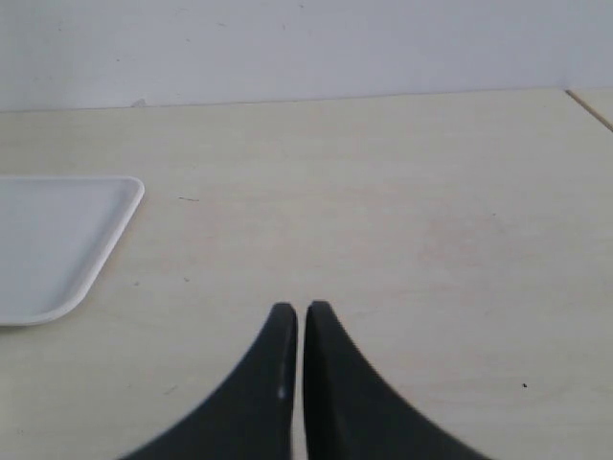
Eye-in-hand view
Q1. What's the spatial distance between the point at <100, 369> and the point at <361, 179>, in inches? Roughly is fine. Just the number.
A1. 12

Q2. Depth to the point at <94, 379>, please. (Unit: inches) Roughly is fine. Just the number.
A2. 12

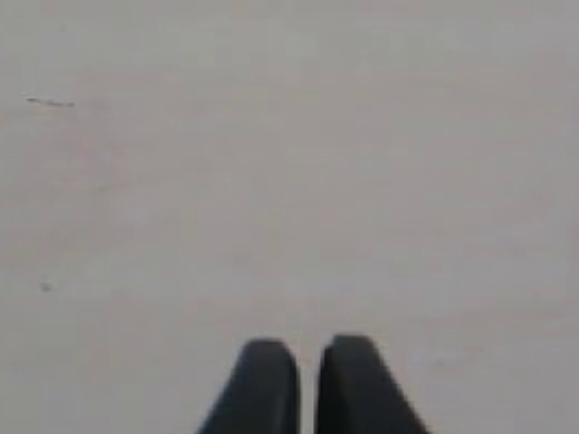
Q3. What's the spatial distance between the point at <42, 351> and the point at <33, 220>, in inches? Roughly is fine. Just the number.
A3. 3

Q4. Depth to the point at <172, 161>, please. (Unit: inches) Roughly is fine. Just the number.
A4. 17

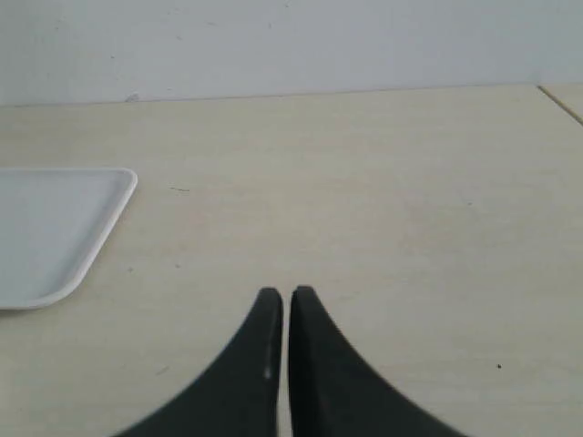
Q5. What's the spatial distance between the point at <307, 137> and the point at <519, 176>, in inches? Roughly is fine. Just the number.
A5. 10

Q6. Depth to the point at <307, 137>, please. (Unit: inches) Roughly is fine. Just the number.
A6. 22

